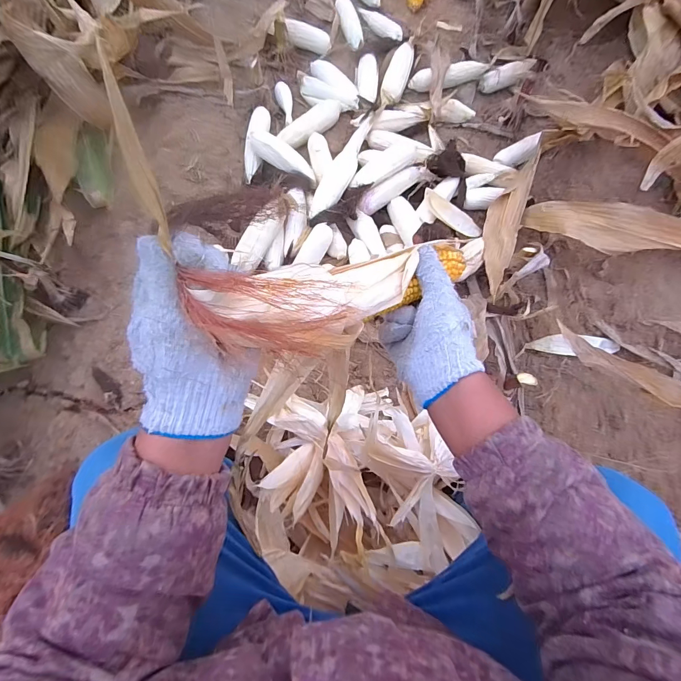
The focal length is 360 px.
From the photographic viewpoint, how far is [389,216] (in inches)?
35.63

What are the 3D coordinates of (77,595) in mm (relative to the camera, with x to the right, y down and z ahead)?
(-178, 172, 241)

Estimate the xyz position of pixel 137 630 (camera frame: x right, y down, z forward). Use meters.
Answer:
(-0.138, 0.197, 0.242)

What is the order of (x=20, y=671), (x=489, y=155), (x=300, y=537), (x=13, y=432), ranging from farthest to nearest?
(x=489, y=155)
(x=13, y=432)
(x=300, y=537)
(x=20, y=671)

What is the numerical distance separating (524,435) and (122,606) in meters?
0.32

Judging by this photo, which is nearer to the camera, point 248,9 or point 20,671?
point 20,671

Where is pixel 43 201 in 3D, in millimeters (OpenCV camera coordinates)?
(-723, -339, 868)

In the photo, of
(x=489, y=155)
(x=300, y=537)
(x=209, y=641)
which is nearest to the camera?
(x=209, y=641)

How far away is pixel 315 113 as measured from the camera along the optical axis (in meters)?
0.93

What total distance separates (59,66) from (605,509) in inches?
46.64

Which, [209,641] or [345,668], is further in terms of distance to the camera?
[209,641]

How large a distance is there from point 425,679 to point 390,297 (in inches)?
11.15

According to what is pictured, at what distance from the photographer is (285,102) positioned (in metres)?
0.98

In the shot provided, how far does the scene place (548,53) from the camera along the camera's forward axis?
1.11 metres

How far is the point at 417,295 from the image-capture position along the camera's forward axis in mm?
368

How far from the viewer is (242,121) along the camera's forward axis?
946mm

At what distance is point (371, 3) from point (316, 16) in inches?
6.83

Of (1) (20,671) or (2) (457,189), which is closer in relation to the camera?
(1) (20,671)

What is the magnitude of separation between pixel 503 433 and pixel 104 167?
1.13 m

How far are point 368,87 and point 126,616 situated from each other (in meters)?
1.20

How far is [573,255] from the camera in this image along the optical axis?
2.946 feet

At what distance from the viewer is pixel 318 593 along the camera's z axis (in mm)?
566

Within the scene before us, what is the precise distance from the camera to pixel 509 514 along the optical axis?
283 millimetres
